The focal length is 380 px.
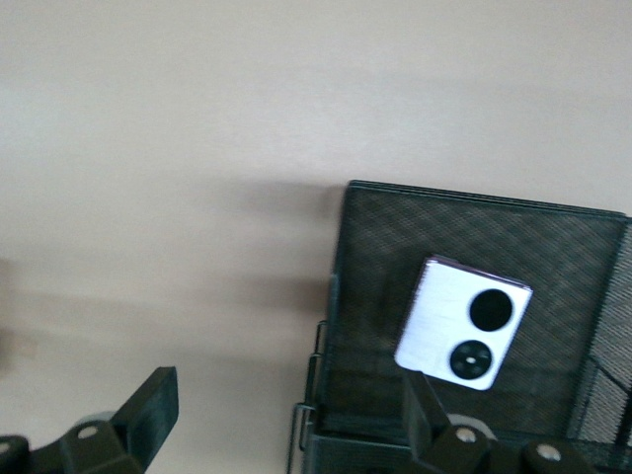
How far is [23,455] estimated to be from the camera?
10.0 centimetres

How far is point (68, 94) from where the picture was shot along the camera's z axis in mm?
339

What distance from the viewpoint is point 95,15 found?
32.5 centimetres

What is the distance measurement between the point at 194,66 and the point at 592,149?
0.348 m

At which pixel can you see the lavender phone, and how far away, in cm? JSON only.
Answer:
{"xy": [464, 324], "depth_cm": 26.9}

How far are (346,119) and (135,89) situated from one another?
0.188 m

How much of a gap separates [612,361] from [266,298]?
0.305 metres

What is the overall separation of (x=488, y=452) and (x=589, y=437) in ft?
1.090

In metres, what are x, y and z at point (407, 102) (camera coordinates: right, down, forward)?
(0.075, -0.115, 0.322)

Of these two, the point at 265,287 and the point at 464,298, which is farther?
the point at 265,287

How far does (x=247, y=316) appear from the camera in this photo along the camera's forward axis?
369 mm

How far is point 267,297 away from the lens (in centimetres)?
36.4

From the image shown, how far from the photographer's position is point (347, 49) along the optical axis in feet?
1.042

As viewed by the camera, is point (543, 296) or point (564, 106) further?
point (543, 296)

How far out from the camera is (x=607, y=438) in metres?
0.312

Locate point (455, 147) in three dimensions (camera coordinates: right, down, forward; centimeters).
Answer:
(11.8, -7.8, 32.7)

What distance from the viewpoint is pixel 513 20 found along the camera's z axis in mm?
305

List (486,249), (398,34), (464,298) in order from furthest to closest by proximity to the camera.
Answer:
(486,249)
(398,34)
(464,298)
